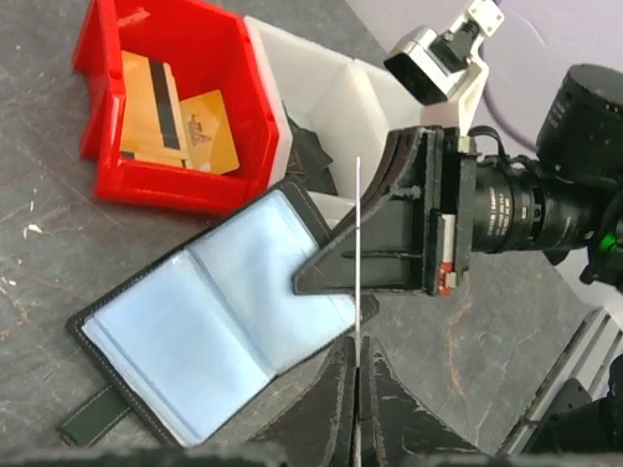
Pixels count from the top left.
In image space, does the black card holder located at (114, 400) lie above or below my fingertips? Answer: below
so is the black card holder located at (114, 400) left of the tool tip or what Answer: yes
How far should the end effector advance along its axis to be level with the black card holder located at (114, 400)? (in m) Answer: 0.065
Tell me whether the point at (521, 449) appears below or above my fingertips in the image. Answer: below
